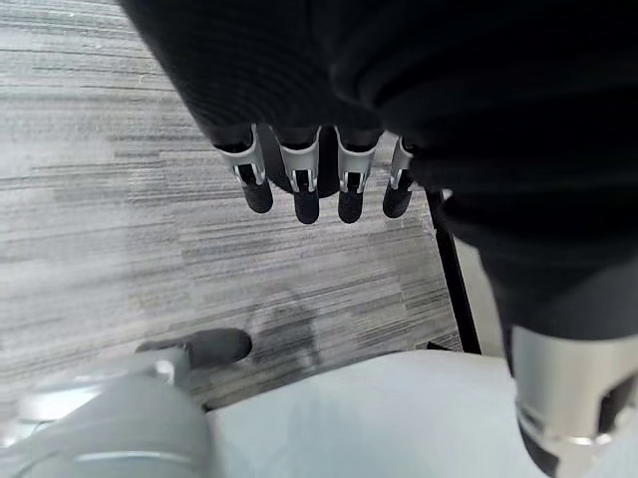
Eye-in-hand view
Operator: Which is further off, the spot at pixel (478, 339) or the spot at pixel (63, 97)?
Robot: the spot at pixel (478, 339)
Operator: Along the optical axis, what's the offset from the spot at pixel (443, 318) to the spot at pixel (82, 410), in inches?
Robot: about -22.6 inches
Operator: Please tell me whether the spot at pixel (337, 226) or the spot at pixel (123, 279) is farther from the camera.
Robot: the spot at pixel (337, 226)
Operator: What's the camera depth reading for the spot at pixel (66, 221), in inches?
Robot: about 19.6 inches
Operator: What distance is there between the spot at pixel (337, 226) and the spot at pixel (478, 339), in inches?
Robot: about 17.1 inches
